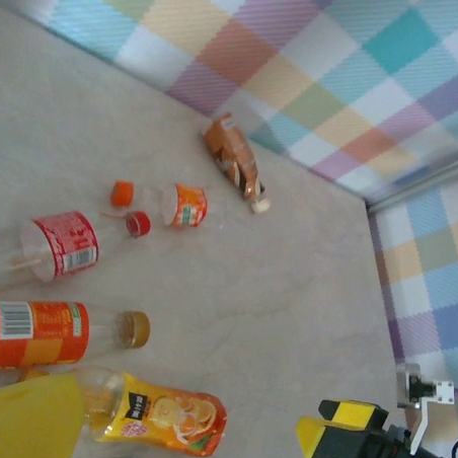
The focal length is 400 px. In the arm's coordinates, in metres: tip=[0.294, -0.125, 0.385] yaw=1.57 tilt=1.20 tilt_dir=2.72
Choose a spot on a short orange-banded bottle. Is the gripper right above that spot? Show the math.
Short orange-banded bottle: pixel (5, 334)
Spot straight below the gripper: left of the picture
Error right in the picture ≈ -0.006 m (measured parallel to the ground, though from here the point appears right of the landing spot)
Error up in the picture ≈ 0.088 m
Picture right, in the arm's axes = (cos(yaw), sin(yaw)) = (cos(1.57), sin(1.57)) = (0.001, 1.000)
Picture up, in the arm's axes = (-sin(yaw), cos(yaw)) = (-1.000, 0.001)
Move = error right · picture right + error up · picture up = -0.006 · (0.001, 1.000) + 0.088 · (-1.000, 0.001) = (-0.088, -0.006) m
Goal = tip + move = (0.294, -0.125) + (-0.088, -0.006) = (0.206, -0.131) m
Distance to move = √((-0.088)² + (-0.006)²) = 0.088 m
Lined up (within 0.02 m)? 0.088 ≥ 0.02, so no
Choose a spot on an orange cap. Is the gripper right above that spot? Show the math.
Orange cap: pixel (123, 193)
Spot straight below the gripper: left of the picture
Error right in the picture ≈ 0.065 m
Error up in the picture ≈ 0.287 m
Picture right, in the arm's axes = (cos(yaw), sin(yaw)) = (cos(1.57), sin(1.57)) = (0.001, 1.000)
Picture up, in the arm's axes = (-sin(yaw), cos(yaw)) = (-1.000, 0.001)
Move = error right · picture right + error up · picture up = 0.065 · (0.001, 1.000) + 0.287 · (-1.000, 0.001) = (-0.287, 0.065) m
Goal = tip + move = (0.294, -0.125) + (-0.287, 0.065) = (0.007, -0.060) m
Distance to move = √((-0.287)² + 0.065²) = 0.294 m
Lined up (within 0.02 m)? 0.294 ≥ 0.02, so no
